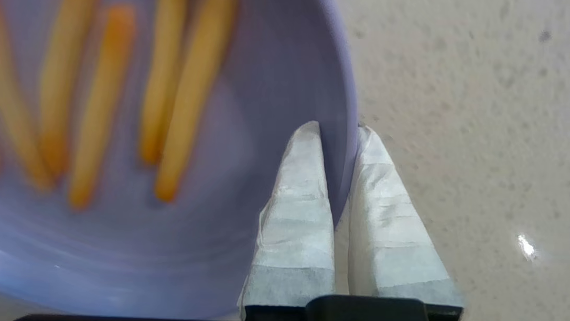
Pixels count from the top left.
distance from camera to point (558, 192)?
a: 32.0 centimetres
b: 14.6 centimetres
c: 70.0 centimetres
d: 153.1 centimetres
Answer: b: 14.6 centimetres
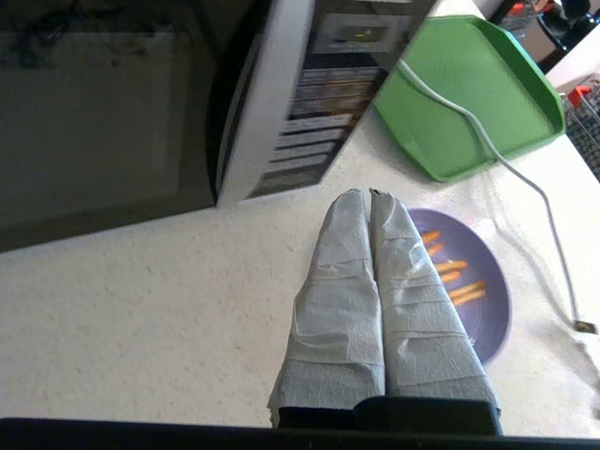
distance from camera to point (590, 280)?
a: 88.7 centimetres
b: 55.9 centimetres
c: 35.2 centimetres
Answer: b: 55.9 centimetres
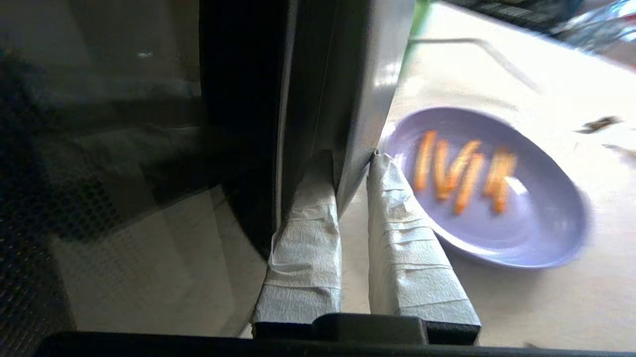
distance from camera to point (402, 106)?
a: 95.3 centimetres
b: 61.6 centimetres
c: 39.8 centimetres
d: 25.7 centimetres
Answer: c: 39.8 centimetres
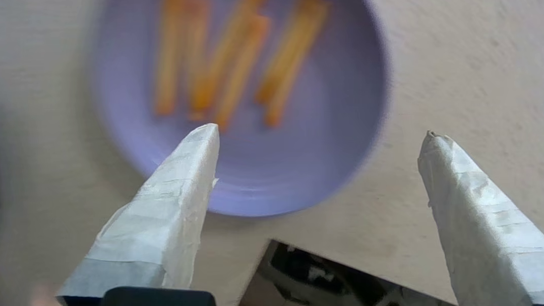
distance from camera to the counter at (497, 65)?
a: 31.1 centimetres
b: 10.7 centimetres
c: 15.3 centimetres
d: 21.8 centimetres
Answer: d: 21.8 centimetres
